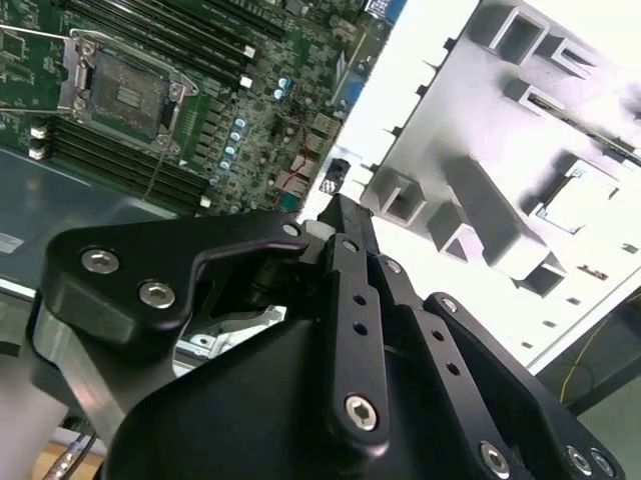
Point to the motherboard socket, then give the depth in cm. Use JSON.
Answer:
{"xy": [125, 92], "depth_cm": 32.1}

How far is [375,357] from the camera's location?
0.08 metres

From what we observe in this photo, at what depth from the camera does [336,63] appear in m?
0.31

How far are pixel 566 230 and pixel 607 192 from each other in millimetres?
47

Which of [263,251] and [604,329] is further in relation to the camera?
[604,329]

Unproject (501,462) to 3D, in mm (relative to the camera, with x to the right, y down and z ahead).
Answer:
(30, 37, 64)

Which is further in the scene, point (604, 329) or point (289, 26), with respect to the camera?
point (604, 329)

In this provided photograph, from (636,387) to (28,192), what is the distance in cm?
217.3

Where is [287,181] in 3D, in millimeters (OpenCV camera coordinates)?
(-26, -47, 329)

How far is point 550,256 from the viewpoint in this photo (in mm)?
388

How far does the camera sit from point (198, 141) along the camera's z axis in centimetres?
34.2

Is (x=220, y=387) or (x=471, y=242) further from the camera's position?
(x=471, y=242)

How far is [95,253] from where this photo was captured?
0.239ft

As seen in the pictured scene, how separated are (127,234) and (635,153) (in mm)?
390

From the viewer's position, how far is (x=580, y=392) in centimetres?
176.2

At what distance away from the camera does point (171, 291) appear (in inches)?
2.87

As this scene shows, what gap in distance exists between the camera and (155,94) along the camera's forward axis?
32.1 centimetres

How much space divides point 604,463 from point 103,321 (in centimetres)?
9.9
